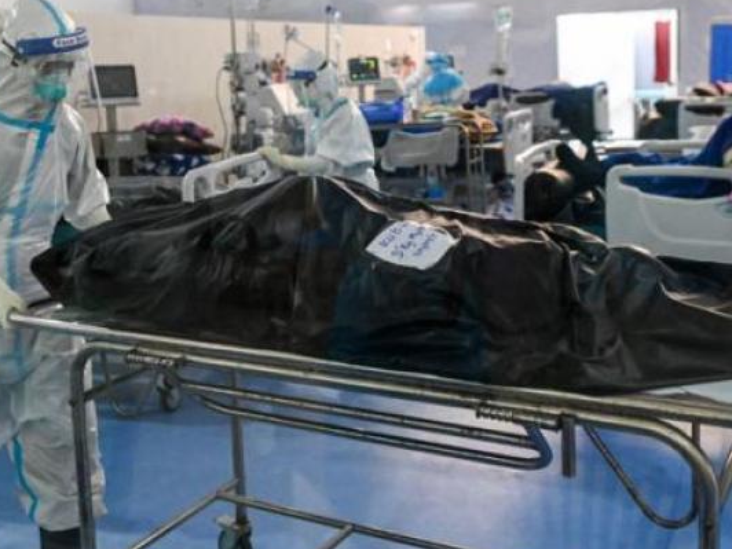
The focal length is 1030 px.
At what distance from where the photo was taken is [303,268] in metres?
1.80

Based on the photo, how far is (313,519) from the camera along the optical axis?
2.47 metres

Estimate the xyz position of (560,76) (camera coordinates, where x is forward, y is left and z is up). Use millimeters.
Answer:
(11301, -2151, 2188)

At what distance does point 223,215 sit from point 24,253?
811 millimetres

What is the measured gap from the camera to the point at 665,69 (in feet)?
35.6

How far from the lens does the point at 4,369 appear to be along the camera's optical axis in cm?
252

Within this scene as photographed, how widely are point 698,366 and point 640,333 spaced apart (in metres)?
0.10

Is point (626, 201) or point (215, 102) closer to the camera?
point (626, 201)

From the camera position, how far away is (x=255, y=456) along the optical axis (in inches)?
143

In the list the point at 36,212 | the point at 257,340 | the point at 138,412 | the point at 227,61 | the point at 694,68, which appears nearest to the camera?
the point at 257,340

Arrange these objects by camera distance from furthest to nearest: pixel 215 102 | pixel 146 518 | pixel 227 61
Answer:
pixel 215 102
pixel 227 61
pixel 146 518

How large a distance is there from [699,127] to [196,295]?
4671mm

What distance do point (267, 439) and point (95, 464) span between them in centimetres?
121

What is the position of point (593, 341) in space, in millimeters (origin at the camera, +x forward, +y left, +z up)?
(1573, -351, -104)

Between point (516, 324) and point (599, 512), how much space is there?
1.69m

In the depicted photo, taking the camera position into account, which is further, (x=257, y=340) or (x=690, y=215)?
(x=690, y=215)

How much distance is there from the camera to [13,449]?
2671 millimetres

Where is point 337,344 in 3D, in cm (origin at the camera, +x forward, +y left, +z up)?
(173, 5, -12)

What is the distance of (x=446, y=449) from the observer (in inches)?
69.9

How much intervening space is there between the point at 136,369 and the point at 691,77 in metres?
9.17

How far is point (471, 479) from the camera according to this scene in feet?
11.1

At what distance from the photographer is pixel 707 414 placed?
1425 millimetres

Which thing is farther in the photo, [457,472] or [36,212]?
[457,472]
